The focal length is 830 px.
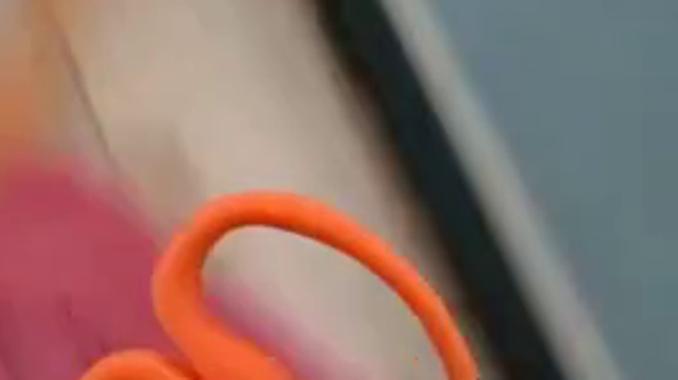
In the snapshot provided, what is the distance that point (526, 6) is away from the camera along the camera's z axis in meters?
1.446

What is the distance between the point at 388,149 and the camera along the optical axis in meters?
0.333

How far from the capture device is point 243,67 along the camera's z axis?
0.336 m

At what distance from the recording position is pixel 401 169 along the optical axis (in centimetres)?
32.8

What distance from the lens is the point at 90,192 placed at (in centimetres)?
29.0

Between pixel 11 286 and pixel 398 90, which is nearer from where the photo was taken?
pixel 11 286

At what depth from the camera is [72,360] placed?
26.1 cm

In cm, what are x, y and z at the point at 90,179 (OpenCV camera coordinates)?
(-8.4, -0.3, 29.5)

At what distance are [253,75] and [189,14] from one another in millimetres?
35

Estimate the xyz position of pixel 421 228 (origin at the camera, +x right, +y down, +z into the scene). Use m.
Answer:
(0.033, 0.015, 0.321)

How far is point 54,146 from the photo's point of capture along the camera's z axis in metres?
0.296

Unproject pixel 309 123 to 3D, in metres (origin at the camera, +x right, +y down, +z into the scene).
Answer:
(-0.011, -0.025, 0.332)

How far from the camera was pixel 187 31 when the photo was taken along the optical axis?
1.104 ft

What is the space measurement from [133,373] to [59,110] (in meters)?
0.217

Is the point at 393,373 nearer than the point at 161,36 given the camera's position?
Yes

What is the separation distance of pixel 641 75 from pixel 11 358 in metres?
1.351

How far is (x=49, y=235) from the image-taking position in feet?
0.916

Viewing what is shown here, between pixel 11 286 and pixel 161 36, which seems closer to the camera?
pixel 11 286

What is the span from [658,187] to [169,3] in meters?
1.138

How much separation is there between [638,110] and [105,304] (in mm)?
1269

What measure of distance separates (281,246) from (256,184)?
0.025 m
